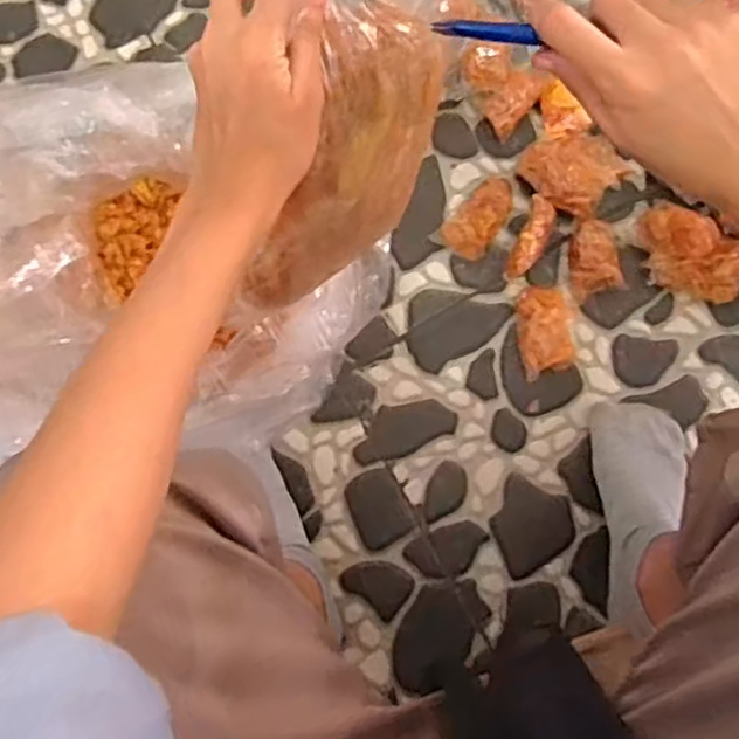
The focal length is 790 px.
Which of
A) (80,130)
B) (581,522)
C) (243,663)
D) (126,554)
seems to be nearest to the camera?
(126,554)

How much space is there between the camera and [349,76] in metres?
0.371

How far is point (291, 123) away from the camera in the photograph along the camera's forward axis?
1.131 feet

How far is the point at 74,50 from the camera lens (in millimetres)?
817

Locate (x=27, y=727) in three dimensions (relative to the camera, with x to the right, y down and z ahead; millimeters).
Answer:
(-97, 99, 243)

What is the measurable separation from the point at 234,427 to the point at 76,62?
1.456ft

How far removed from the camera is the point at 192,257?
0.340 metres

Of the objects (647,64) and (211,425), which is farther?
(211,425)

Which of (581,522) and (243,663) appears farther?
(581,522)

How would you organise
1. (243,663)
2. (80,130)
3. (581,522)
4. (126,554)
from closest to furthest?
(126,554) → (243,663) → (80,130) → (581,522)

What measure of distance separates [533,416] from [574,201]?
213mm

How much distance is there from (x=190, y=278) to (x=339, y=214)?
0.156 meters

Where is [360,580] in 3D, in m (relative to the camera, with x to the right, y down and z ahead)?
(-0.007, 0.179, 0.728)

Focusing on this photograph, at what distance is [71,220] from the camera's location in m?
0.694

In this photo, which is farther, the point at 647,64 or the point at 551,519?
the point at 551,519

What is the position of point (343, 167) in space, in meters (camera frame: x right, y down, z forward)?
(-0.015, -0.114, 0.426)

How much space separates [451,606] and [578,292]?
310 mm

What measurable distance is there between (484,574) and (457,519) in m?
0.051

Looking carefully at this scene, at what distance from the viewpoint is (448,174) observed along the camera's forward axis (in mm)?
790

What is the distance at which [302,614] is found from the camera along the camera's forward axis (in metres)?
0.454

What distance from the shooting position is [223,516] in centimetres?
43.0

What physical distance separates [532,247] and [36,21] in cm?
59.2

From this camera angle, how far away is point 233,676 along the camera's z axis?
383 millimetres
